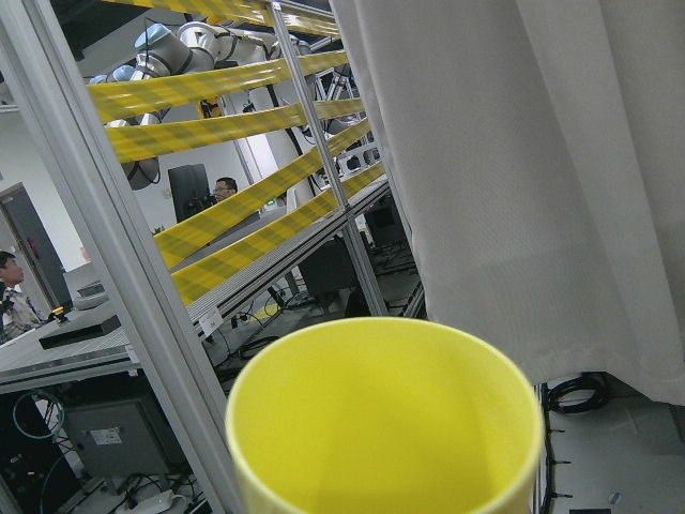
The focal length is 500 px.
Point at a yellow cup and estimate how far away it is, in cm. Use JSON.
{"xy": [360, 414], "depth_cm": 15.9}
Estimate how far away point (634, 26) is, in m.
0.683
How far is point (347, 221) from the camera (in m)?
2.173
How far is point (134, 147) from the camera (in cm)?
122.9
